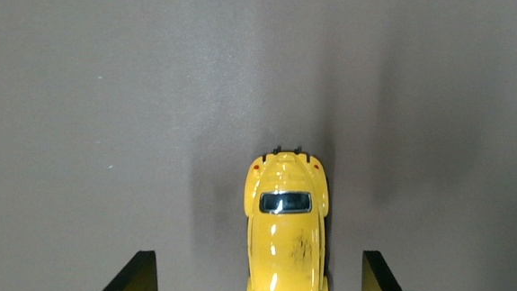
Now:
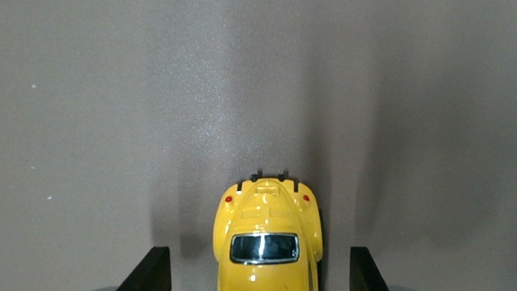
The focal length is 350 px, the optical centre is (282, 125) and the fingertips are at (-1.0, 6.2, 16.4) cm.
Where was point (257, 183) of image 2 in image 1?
[278, 155]
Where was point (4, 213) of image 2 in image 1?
[73, 179]
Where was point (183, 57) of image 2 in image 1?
[220, 56]
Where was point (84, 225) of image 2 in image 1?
[137, 189]
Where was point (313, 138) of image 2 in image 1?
[322, 122]
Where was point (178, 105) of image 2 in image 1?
[215, 94]
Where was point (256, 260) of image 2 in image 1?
[278, 210]
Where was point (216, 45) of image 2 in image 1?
[246, 47]
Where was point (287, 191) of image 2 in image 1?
[301, 162]
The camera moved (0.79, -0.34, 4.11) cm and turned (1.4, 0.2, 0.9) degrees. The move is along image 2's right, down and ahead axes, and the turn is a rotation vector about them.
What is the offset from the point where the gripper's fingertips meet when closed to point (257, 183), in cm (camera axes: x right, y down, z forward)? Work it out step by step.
Match in image 1: (278, 155)
Lens distortion: small
With the camera's turn undone = (278, 155) rotated by (-1.4, -0.2, -0.9) degrees = (277, 164)
Disparity in x = 277 - 257 = 20 px
Pixels from centre = 277 - 282 = -5 px
Depth = (focal length * move right - pixels from centre * move ahead) / disparity = (350 * 0.79 - (-5) * 4.11) / 20 = (276.5 - (-20.55)) / 20 = 297.05 / 20 = 14.9 cm
Right of the camera = (x - centre x) * depth / focal length = (257 - 282) * 14.9 / 350 = -1.1 cm
Down from the camera = (y - centre y) * depth / focal length = (183 - 125) * 14.9 / 350 = 2.5 cm
Offset = (right, down, depth) - fingertips = (-1.1, 2.5, 14.9) - (-1.0, 6.2, 16.4) = (-0.1, -3.7, -1.5) cm
If I closed now, would that point be between the fingertips? no
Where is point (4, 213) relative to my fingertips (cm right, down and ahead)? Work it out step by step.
Match in image 1: (73, 179)
Lens distortion: small
With the camera's turn undone = (73, 179) rotated by (-1.4, -0.2, -0.9) degrees = (71, 191)
Disparity in x = 71 - 4 = 67 px
Pixels from centre = 71 - 282 = -211 px
Depth = (focal length * move right - pixels from centre * move ahead) / disparity = (350 * 0.79 - (-211) * 4.11) / 67 = (276.5 - (-867.21)) / 67 = 1143.71 / 67 = 17.1 cm
Right of the camera ~ -13.8 cm
Down from the camera ~ 4.3 cm
Offset = (right, down, depth) - fingertips = (-13.8, 4.3, 17.1) - (-1.0, 6.2, 16.4) = (-12.8, -1.9, 0.7) cm
If I closed now, would that point be between the fingertips? no
